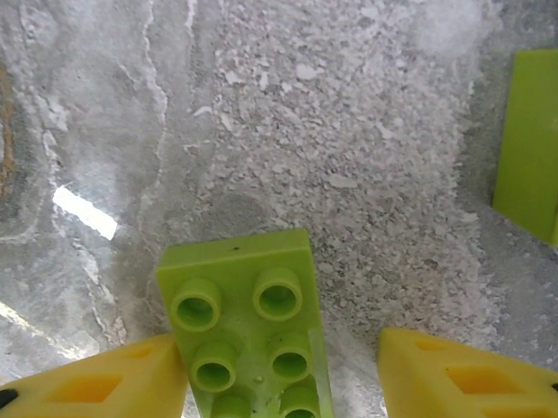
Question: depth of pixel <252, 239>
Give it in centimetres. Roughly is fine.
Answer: 8 cm.

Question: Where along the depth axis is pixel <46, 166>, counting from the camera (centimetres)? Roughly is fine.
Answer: 8 cm.

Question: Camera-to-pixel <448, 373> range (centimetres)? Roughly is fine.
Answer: 7 cm.

